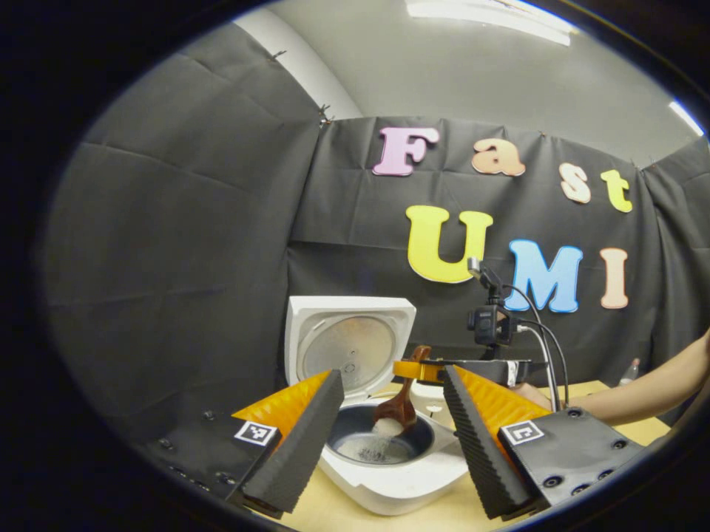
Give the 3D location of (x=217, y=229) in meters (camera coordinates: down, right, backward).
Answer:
(-0.142, -0.483, -0.710)

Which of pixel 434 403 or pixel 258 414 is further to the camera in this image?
pixel 434 403

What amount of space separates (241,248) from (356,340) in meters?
0.634

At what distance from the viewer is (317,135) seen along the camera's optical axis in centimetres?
112.4

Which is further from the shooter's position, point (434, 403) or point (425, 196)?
point (425, 196)

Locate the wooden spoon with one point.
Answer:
(399,409)

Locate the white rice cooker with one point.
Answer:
(391,487)

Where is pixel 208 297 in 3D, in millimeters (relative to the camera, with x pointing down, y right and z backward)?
(116, -511, -694)

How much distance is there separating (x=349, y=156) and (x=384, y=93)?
1.732 metres

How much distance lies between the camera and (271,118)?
0.798m

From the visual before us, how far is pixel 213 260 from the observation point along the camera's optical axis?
0.710 metres

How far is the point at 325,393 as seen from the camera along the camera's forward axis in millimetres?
112

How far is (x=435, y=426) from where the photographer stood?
0.350 metres

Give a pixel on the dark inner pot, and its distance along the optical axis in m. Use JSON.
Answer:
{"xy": [379, 443], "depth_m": 0.380}

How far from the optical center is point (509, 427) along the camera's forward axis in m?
0.055

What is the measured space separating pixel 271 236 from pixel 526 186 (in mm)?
1132

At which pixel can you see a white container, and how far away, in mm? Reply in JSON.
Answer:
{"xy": [429, 394], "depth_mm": 485}

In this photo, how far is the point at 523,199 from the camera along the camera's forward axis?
2.565 feet

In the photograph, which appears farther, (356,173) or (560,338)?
(356,173)

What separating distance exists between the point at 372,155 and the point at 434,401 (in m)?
1.148

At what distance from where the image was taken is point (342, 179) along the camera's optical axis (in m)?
1.048

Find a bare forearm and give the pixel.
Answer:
(656, 385)
